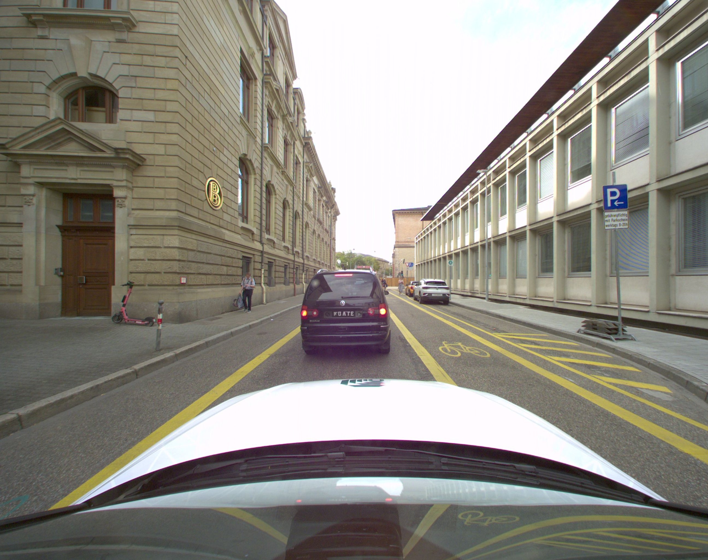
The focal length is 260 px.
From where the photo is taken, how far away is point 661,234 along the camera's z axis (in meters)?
7.60

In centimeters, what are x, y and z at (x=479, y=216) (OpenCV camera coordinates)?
(886, -445, 1945)

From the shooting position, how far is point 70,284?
8.59 meters

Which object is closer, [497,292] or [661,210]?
[661,210]

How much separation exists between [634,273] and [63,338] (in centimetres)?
1579

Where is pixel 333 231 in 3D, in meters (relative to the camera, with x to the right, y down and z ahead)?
(-4.85, -8.67, 49.92)

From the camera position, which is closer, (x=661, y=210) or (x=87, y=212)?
(x=661, y=210)

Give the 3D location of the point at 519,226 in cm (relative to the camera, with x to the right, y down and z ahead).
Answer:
(904, -290, 1495)

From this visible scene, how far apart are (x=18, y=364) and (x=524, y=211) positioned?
1846 centimetres

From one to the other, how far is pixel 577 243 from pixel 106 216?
17.7m

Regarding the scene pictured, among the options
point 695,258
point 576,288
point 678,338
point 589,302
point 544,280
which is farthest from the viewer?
point 544,280

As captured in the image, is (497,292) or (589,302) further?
(497,292)

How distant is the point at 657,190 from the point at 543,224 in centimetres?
480

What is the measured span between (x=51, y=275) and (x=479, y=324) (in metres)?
13.9

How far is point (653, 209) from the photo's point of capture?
767 cm

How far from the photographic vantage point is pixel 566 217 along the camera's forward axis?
438 inches

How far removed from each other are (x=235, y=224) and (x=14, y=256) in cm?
656

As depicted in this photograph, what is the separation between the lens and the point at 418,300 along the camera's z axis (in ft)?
63.8

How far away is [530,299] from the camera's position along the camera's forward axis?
13.5m

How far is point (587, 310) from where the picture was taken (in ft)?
32.5

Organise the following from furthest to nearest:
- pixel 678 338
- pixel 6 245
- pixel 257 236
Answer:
pixel 257 236 > pixel 6 245 > pixel 678 338

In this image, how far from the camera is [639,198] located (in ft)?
27.4

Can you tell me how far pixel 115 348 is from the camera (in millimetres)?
5428
